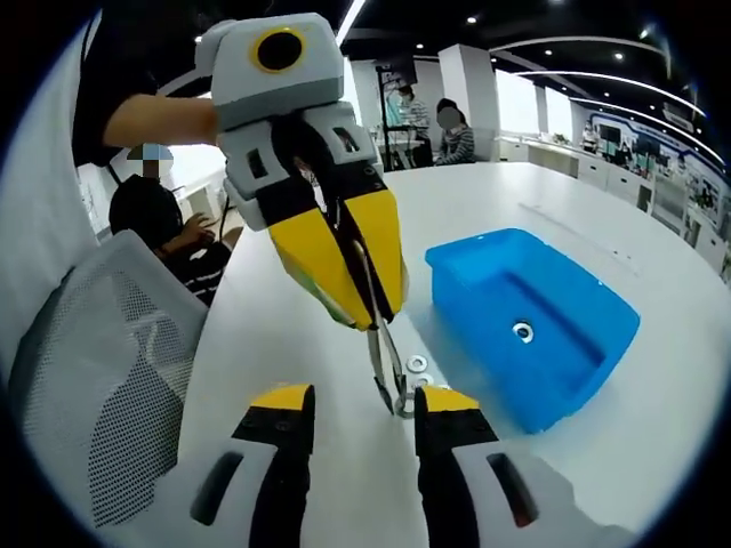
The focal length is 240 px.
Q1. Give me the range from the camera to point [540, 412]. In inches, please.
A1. About 3.7 in

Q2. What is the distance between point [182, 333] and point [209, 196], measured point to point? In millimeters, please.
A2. About 4072 mm

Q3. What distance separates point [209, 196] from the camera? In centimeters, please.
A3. About 321.5 cm

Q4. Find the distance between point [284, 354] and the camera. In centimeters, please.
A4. About 19.3 cm

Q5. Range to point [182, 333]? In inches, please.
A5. About 8.8 in

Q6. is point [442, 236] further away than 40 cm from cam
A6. Nope

